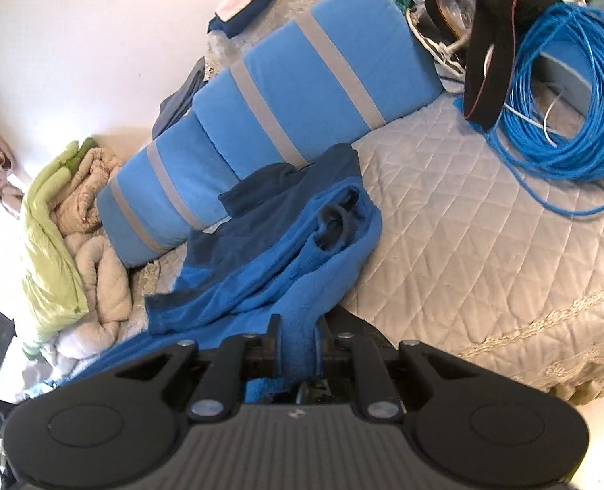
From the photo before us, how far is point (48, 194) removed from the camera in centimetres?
82.8

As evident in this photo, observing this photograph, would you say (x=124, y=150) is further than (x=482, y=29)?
Yes

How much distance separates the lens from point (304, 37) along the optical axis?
1.905 feet

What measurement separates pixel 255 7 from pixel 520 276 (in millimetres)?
824

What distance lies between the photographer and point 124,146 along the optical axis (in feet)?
3.89

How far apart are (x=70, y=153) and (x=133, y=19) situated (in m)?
0.64

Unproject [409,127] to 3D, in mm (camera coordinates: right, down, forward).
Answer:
(239, -259, 595)

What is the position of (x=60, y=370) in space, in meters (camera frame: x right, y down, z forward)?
(-1.022, 0.534, 0.871)

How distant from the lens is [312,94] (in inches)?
25.47

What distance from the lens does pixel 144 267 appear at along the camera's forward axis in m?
1.08

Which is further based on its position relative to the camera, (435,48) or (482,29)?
(435,48)

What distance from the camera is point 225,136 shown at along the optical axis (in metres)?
0.77

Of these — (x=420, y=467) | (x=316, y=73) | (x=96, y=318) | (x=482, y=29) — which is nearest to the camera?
(x=420, y=467)

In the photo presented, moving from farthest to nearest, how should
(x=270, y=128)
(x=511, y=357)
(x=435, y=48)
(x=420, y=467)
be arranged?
1. (x=270, y=128)
2. (x=435, y=48)
3. (x=511, y=357)
4. (x=420, y=467)

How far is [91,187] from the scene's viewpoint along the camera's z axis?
100.8cm

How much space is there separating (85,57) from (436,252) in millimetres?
1456

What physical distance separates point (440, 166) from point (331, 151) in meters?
0.24

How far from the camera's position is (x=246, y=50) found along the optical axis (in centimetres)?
71.9

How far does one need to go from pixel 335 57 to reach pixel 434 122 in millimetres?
266

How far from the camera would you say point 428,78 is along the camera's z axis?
0.57m

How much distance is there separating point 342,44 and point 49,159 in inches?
65.26

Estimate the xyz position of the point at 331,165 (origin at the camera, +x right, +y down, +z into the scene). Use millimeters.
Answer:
(61, -163, 594)

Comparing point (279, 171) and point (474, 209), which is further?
point (279, 171)
